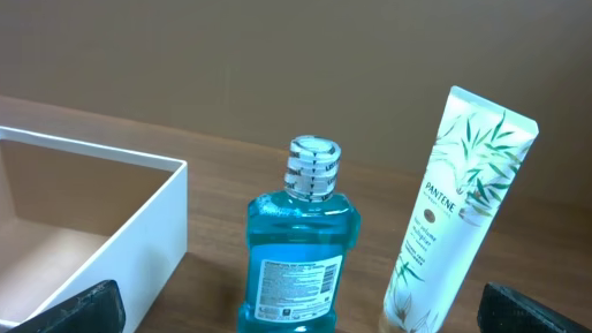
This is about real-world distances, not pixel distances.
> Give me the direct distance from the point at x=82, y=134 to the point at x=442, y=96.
22.1 inches.
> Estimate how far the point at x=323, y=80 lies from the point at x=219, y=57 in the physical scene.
6.6 inches.
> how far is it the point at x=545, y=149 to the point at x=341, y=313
17.5 inches.
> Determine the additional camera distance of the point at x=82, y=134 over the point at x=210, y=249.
8.1 inches.
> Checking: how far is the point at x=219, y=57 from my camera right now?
23.2 inches.
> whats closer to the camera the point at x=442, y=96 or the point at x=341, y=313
The point at x=341, y=313.
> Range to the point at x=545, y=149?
22.2 inches.
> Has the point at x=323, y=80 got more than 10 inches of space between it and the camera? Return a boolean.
True
